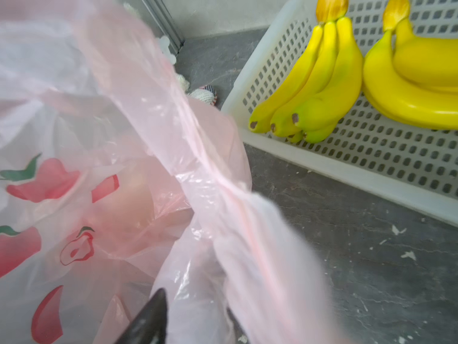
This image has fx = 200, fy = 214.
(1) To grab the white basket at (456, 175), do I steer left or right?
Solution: right
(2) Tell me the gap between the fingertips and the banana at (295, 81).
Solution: 26.1 cm
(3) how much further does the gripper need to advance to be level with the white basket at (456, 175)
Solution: 13.1 cm
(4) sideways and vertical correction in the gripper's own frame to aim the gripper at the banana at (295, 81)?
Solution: right by 8.7 cm, then up by 7.9 cm
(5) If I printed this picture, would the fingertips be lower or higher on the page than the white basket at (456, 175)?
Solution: lower
